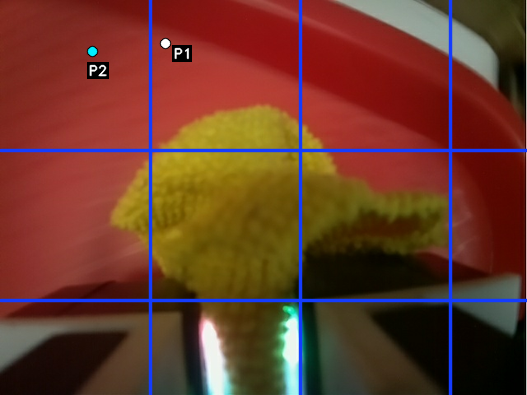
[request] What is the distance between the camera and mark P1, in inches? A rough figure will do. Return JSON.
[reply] {"answer_in": 4}
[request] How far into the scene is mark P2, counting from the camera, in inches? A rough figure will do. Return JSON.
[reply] {"answer_in": 4}
